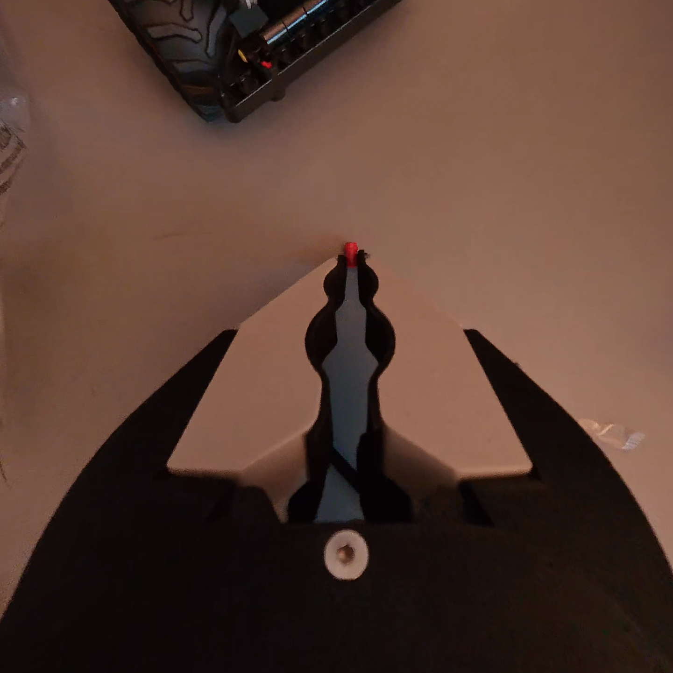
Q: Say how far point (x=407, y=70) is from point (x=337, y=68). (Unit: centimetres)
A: 3.0
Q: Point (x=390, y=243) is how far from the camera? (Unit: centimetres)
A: 15.2
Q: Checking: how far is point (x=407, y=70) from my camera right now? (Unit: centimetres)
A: 15.1
